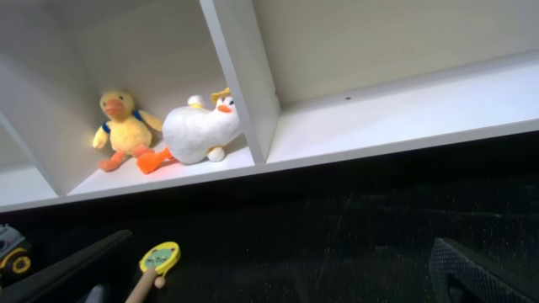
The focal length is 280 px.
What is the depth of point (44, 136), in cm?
38.8
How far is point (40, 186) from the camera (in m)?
0.460
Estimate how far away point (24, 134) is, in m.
0.364
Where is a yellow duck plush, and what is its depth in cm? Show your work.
Pixel: (126, 127)
Edges: (99, 128), (150, 137)
Apparent span = sqrt((150 - 99)^2 + (137 - 128)^2) = 52 px
Actual span ≈ 8.6 cm
Depth = focal length * actual span / apparent span = 280 * 8.6 / 52 = 46.3 cm
